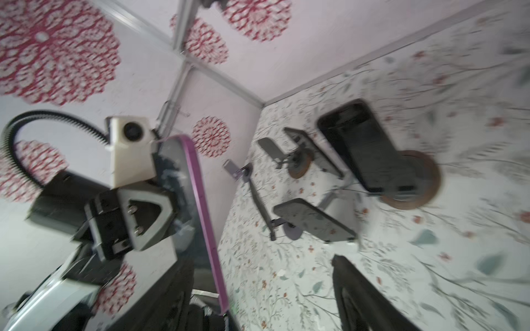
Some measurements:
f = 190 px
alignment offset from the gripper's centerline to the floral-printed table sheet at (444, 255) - Right 237 mm / down 123 mm.
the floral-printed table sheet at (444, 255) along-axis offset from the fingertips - 98 mm.
